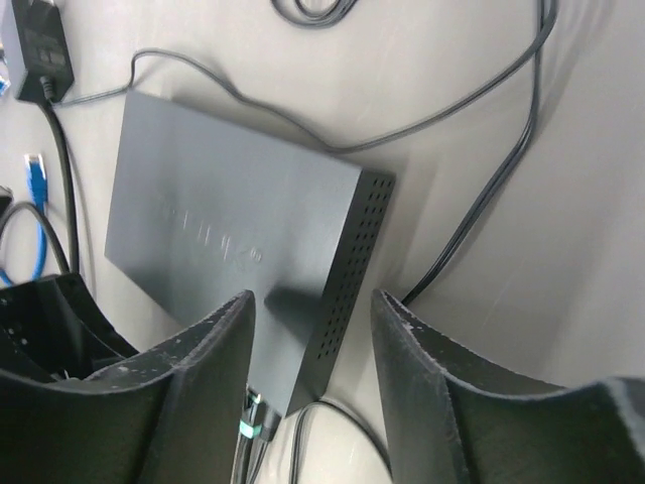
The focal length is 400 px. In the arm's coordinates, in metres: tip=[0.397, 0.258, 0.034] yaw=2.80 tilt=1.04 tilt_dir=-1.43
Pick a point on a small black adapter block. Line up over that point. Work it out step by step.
Small black adapter block: pixel (39, 48)
Spot straight below the gripper: (312, 298)
Offset right in the picture: about -0.260 m
Offset up in the picture: about 0.168 m
Picture right, in the arm's axes = (cos(yaw), sin(yaw)) = (cos(2.80), sin(2.80)) = (-0.942, 0.335)
Picture up, in the arm's axes = (-sin(yaw), cos(yaw)) = (-0.335, -0.942)
Move = offset right * picture right + offset up * picture up = -0.260 * (-0.942, 0.335) + 0.168 * (-0.335, -0.942) = (0.189, -0.245) m
Goal = tip + move = (0.397, 0.258) + (0.189, -0.245) = (0.586, 0.013) m
Length of the move = sqrt(0.189^2 + (-0.245)^2) = 0.309 m
Lined up to begin with (within 0.02 m)? 0.309 >= 0.02, so no
